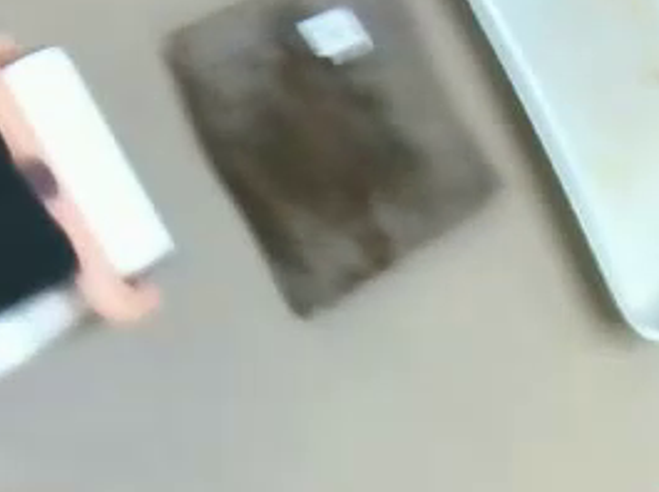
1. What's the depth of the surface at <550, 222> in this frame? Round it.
Around 59 cm
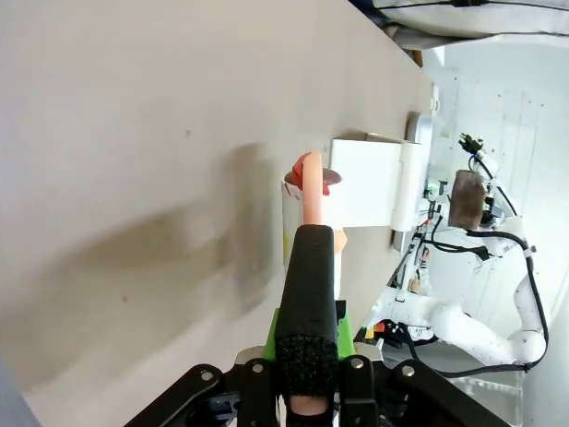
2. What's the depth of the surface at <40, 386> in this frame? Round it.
Around 12 cm
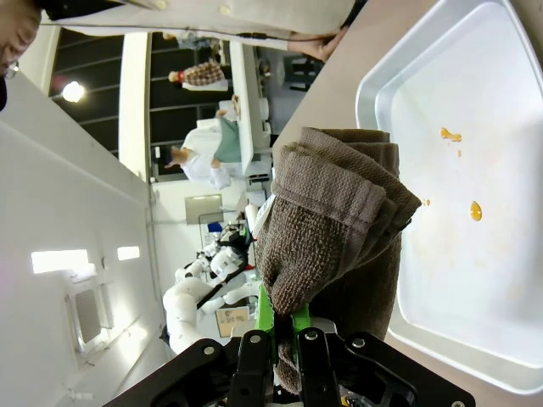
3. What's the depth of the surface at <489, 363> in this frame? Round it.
Around 22 cm
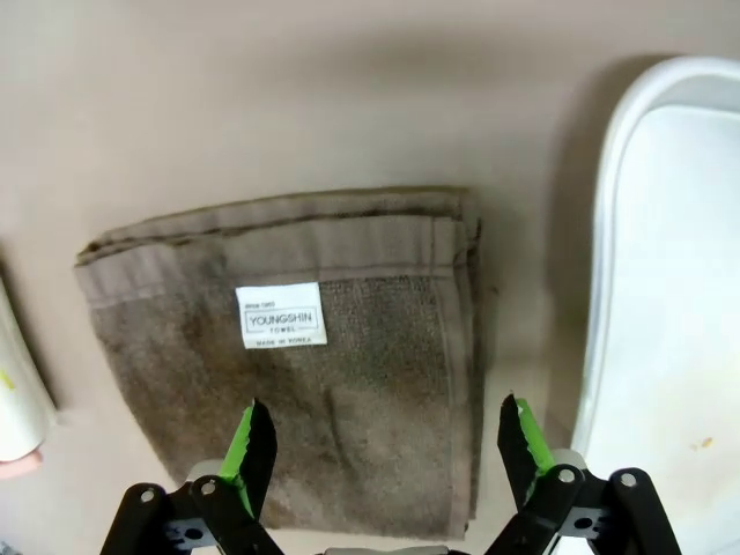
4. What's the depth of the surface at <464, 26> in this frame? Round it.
Around 12 cm
